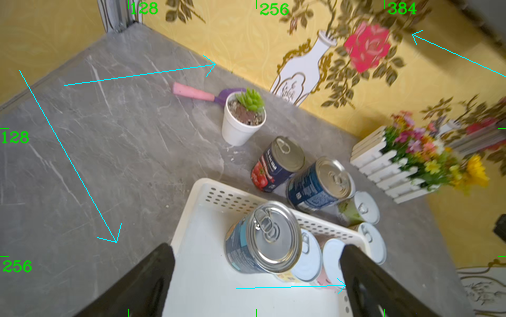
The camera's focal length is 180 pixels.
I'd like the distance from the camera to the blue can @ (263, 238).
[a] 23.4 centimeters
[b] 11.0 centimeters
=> [a]
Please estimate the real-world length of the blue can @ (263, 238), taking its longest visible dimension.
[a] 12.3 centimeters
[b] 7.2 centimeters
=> [a]
